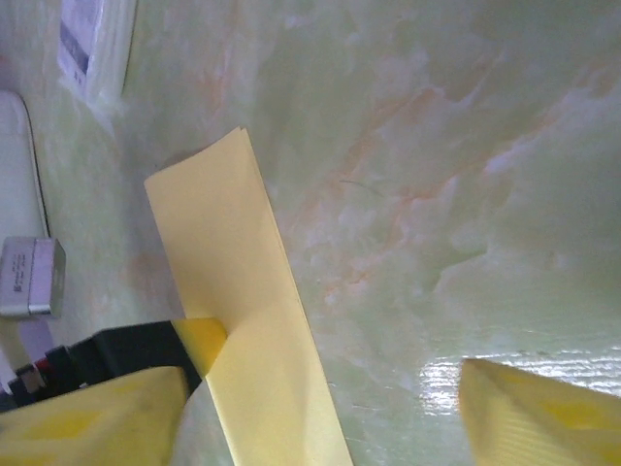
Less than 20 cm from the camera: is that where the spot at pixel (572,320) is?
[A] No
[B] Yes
B
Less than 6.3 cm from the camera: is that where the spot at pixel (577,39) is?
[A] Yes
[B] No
B
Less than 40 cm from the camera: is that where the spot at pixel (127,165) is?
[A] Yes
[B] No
A
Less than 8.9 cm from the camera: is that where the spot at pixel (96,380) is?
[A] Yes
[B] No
B
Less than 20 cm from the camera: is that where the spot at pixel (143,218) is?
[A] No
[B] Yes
A
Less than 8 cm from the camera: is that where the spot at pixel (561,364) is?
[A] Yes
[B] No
B
